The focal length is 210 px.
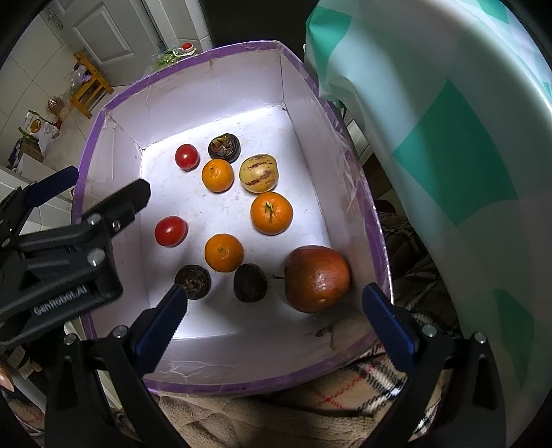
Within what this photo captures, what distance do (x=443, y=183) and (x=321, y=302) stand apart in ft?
0.412

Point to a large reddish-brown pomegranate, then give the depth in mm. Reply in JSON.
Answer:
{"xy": [316, 278], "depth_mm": 164}

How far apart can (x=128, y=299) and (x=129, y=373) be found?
0.203m

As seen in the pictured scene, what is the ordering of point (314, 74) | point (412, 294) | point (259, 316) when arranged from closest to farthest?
point (314, 74) < point (412, 294) < point (259, 316)

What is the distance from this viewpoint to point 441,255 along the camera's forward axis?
97 millimetres

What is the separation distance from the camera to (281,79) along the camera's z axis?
22.5cm

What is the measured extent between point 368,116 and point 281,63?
0.591 feet

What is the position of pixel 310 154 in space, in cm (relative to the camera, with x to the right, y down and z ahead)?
(3.8, -8.1, 22.3)

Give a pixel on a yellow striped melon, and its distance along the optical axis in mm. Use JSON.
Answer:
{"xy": [259, 173], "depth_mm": 208}

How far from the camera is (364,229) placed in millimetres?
131

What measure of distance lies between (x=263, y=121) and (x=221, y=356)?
28.2 cm

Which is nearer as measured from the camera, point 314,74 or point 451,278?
point 451,278

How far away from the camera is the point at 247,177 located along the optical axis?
0.211 meters

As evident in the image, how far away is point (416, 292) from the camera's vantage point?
0.176 metres

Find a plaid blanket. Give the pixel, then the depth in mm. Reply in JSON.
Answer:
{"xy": [345, 386], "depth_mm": 123}

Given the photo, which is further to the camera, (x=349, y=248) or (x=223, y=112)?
(x=223, y=112)

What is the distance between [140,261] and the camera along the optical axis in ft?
0.753

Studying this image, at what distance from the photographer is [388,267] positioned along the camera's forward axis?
10.9 cm

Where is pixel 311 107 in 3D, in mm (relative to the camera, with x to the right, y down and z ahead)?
(33, -113, 173)

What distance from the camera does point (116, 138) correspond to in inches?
8.14

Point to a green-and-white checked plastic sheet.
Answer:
(449, 138)
